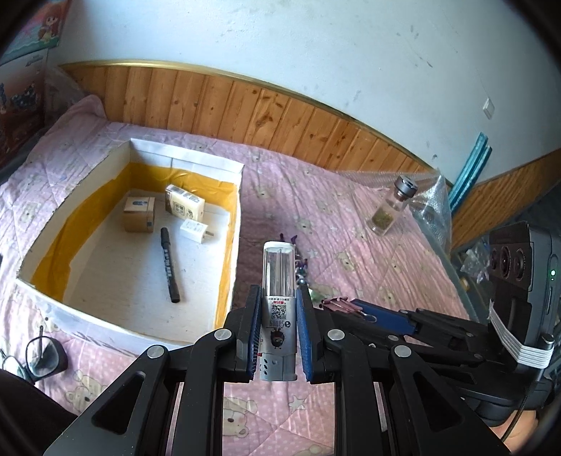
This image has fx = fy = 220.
The camera is separated from the spot at pixel <415, 315> by 5.7 in.
The camera is separated from the spot at pixel <133, 162> by 13.0 in.
The camera is separated from the spot at pixel <271, 112> by 25.4 in.
The camera is separated from the spot at pixel <261, 325> by 4.3 in.
The camera is separated from the spot at pixel <221, 165> by 14.1 in.
